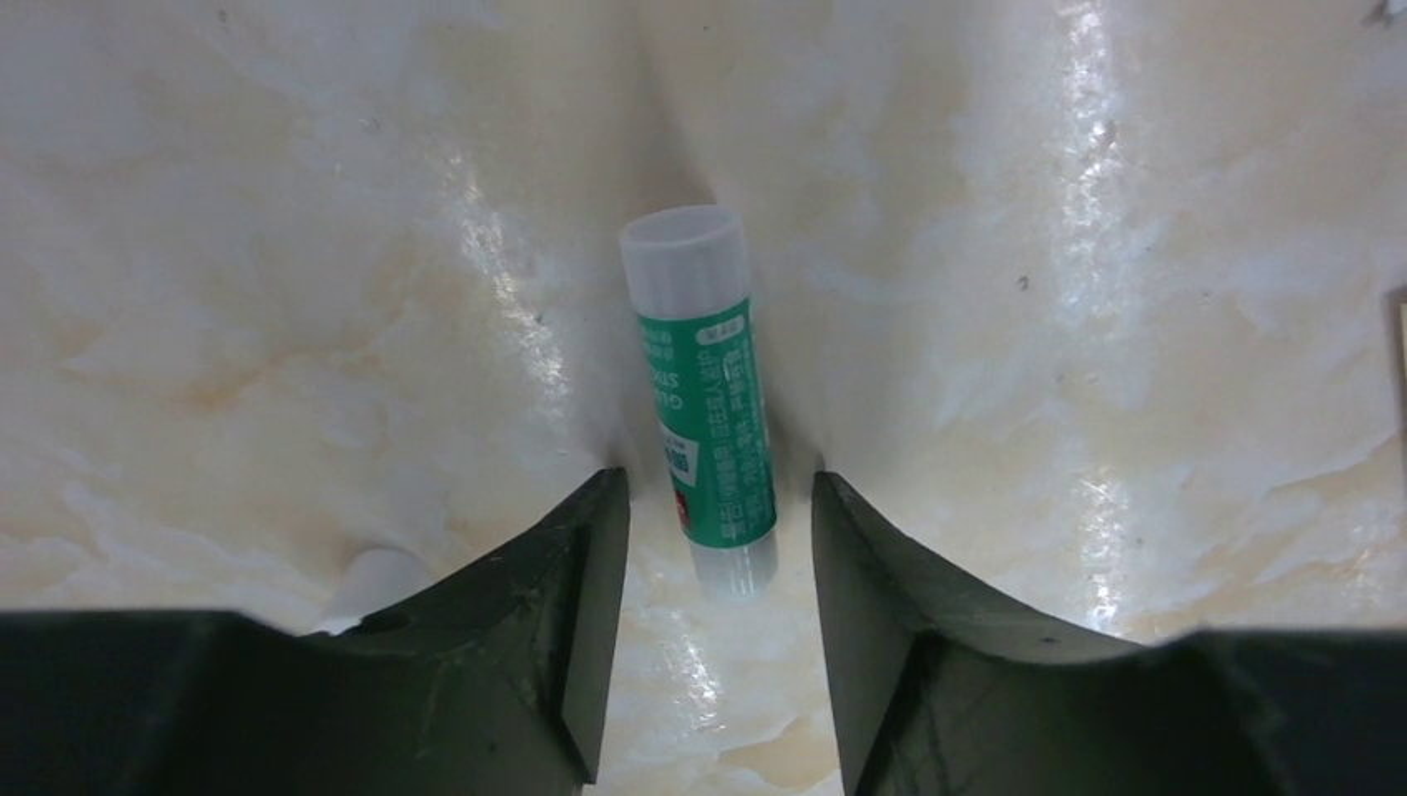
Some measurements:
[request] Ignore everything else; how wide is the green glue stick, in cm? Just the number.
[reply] 1.8
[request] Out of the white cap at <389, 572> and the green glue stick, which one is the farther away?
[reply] white cap
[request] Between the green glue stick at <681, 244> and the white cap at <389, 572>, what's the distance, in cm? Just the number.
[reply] 10.7
